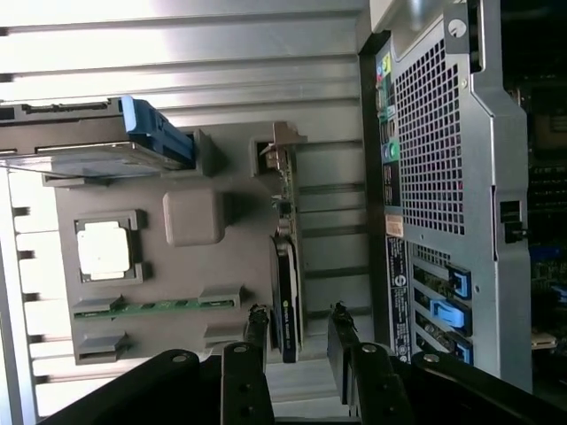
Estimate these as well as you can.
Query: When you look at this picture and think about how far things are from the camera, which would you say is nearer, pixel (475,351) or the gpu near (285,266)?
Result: pixel (475,351)
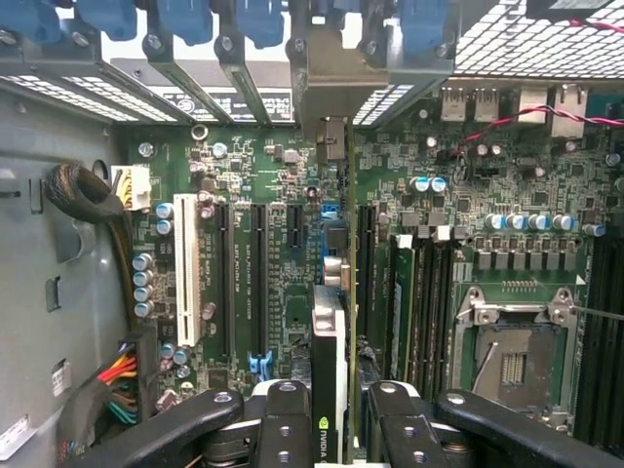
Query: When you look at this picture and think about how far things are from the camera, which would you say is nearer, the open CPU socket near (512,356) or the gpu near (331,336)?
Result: the gpu
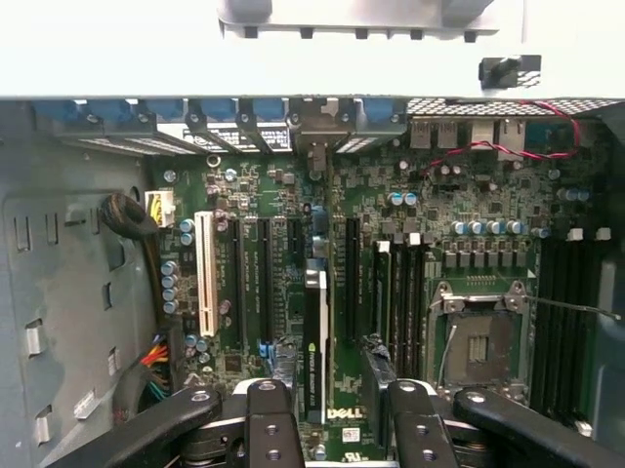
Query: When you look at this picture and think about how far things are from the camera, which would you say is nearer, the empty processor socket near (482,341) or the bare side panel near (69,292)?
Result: the bare side panel
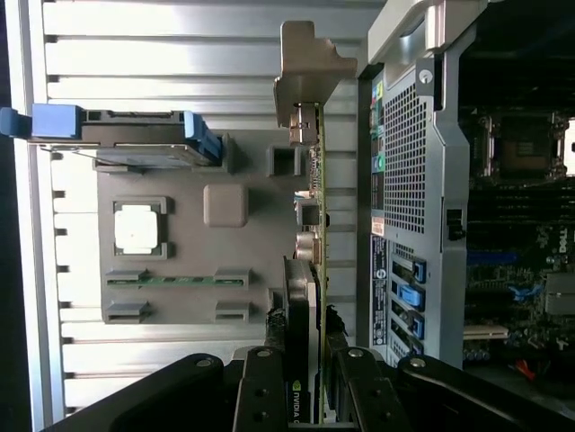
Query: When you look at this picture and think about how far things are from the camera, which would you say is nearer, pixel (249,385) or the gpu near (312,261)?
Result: pixel (249,385)
